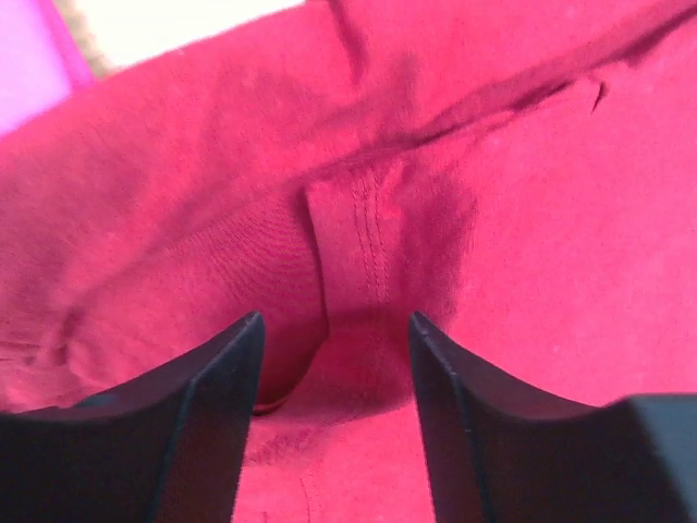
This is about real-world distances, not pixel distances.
Question: Please give distance of the point at (680, 158) from the point at (327, 501).
Answer: 8.4 in

Question: Which lies at the greater depth: the point at (22, 242) or the point at (680, 158)?
Answer: the point at (680, 158)

Question: What distance is the point at (664, 284) from the camera at?
Answer: 7.5 in

Question: how far away is the point at (368, 382) from the camera in this shot
Answer: 6.5 in

Question: What depth does the camera see the point at (327, 501) at?
Answer: 7.7 in

Question: Depth estimate for the point at (332, 426), please.
Answer: 7.3 in

Question: I want to know how far the point at (628, 329) is from the camera.
Answer: 7.6 in

Question: What's the spatial distance between the point at (664, 284) and the point at (628, 329)?
Answer: 1.0 in

